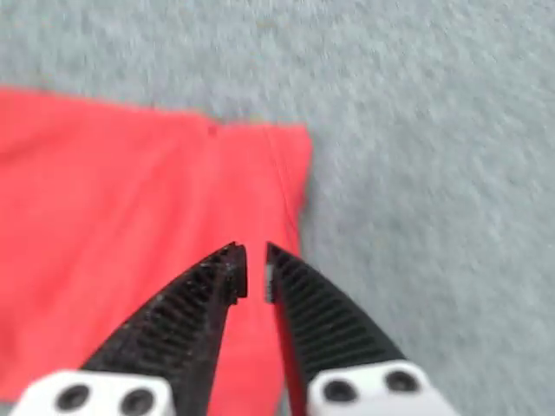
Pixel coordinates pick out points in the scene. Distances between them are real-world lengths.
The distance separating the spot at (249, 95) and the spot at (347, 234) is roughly 114 millimeters.
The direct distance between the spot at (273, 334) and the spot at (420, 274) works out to 112 millimeters.
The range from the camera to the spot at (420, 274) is 277 millimeters.
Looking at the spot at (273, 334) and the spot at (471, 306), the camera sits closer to the spot at (273, 334).
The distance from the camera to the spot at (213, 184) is 246 millimeters.
